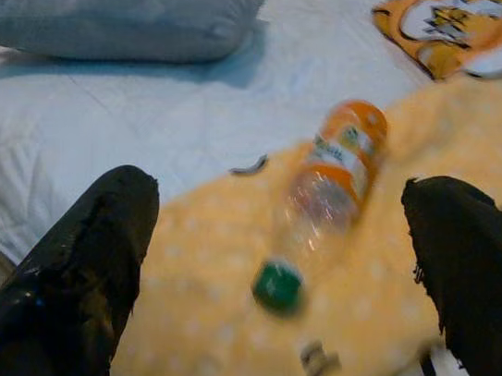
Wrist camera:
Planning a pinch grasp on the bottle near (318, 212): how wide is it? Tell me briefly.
The bottle near (318, 212) is roughly 57 mm across.

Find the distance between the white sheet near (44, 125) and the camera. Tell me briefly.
From where the picture was taken, the white sheet near (44, 125) is about 475 mm away.

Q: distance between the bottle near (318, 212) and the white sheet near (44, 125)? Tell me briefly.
The distance from the bottle near (318, 212) to the white sheet near (44, 125) is 379 mm.

